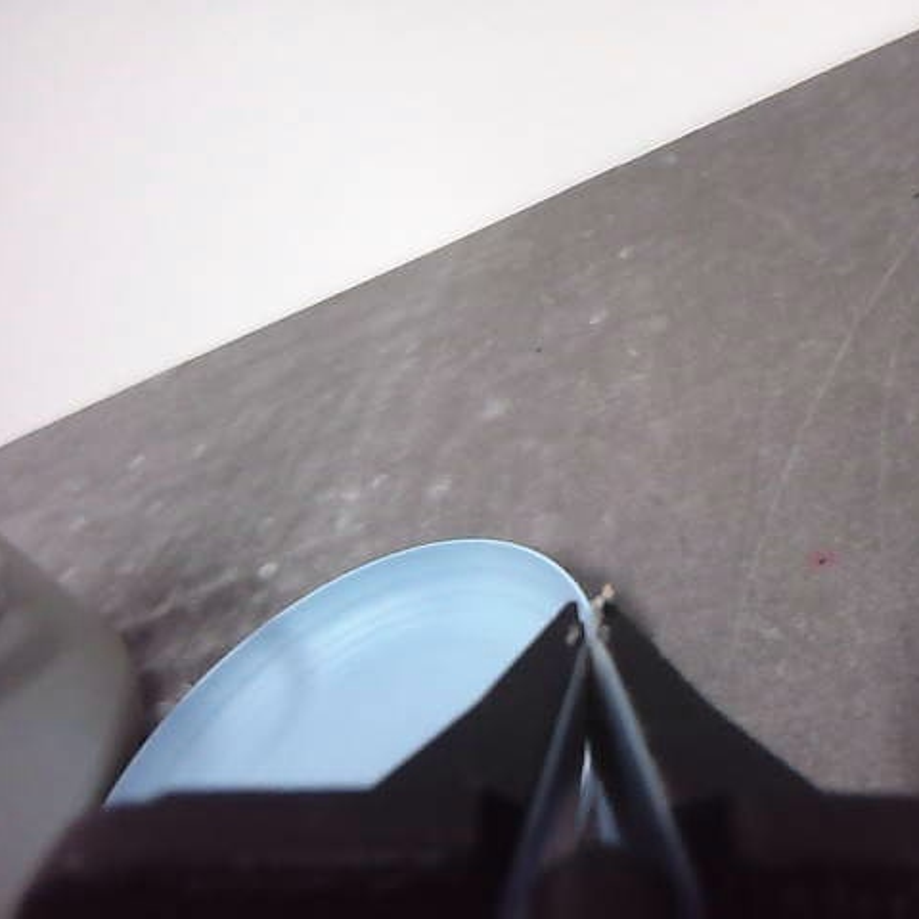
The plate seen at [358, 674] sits 9.4 in from the gripper's fingertips.
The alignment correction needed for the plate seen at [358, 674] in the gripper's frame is 3.6 in to the left and 5.3 in down.
